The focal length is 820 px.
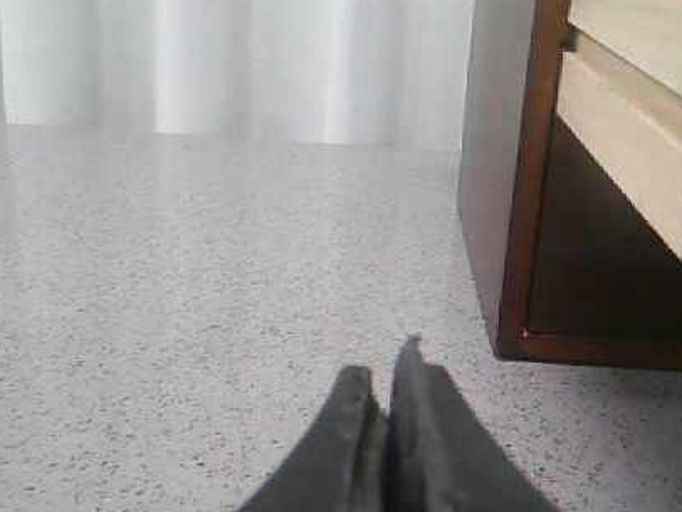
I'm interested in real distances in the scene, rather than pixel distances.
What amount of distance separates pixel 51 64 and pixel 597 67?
609 millimetres

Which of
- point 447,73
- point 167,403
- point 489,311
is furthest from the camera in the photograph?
point 447,73

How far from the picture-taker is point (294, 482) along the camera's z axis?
82 mm

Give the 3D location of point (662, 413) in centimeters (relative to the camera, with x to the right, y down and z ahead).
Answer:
(13.1, 6.4, 33.0)

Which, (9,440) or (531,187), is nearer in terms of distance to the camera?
(9,440)

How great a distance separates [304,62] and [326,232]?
0.274 m

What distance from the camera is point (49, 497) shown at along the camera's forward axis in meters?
0.272

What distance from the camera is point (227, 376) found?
350 mm

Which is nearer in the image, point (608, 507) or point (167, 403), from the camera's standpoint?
point (608, 507)

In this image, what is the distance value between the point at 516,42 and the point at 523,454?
0.177m

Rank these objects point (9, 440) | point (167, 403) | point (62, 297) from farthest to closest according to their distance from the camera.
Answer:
1. point (62, 297)
2. point (167, 403)
3. point (9, 440)

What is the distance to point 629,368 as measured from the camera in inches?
14.38

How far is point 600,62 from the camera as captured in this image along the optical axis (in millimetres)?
299

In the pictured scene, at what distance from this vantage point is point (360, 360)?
0.366 m

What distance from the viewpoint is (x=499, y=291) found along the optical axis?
1.194 feet

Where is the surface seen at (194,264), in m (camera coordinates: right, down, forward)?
(-0.083, 0.005, 0.474)

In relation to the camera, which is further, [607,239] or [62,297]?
[62,297]

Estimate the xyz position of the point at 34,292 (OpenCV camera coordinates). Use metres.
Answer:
(-0.153, 0.018, 0.428)

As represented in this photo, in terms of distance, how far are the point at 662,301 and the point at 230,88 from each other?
51.5cm

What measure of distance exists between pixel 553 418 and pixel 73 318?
227 mm

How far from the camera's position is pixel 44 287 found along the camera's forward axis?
1.429 feet

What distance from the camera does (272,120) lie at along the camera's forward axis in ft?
2.564

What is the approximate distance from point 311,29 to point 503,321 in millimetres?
461
